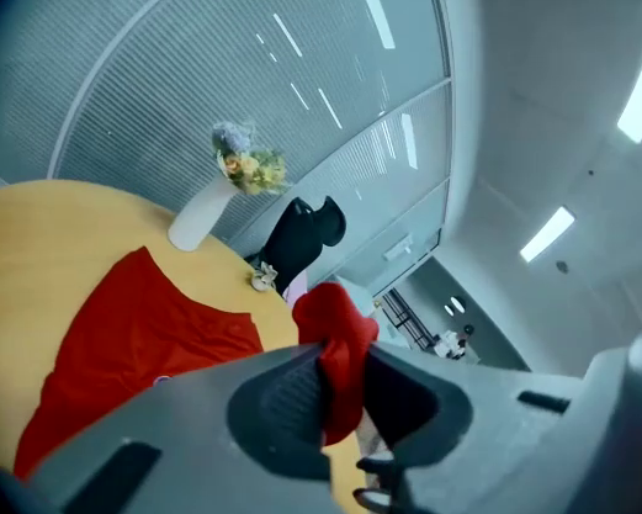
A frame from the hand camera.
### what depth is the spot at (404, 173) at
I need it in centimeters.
Estimated at 135.1 centimeters.

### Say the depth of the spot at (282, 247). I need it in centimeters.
It's roughly 98.9 centimeters from the lens.

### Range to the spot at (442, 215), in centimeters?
Roughly 228.1 centimeters.

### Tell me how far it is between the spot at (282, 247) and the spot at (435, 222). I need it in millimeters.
About 2339 millimeters, straight-line.

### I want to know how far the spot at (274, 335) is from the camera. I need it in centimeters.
54.8 centimeters, roughly.

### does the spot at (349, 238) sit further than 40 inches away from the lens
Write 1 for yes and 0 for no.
1

